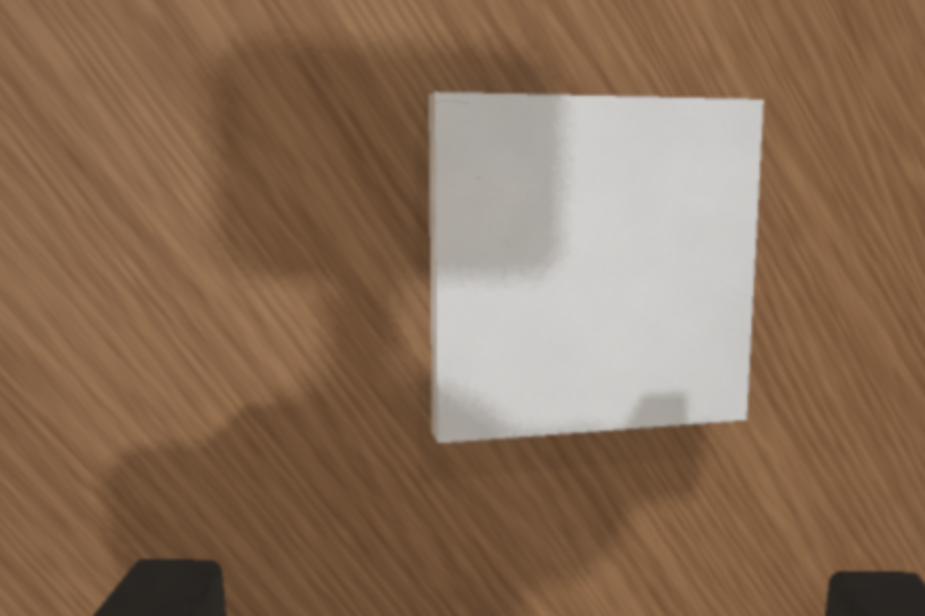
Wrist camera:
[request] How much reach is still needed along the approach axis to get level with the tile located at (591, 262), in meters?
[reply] approximately 0.105 meters
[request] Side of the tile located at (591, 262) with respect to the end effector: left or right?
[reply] right
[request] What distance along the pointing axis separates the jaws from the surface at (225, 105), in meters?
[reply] approximately 0.094 meters
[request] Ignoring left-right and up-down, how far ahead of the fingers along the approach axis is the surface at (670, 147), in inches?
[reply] approximately 4.4 inches
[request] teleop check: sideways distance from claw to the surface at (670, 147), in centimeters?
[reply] right: 3.5 centimeters
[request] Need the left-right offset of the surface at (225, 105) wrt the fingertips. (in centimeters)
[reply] left: 6.6 centimeters
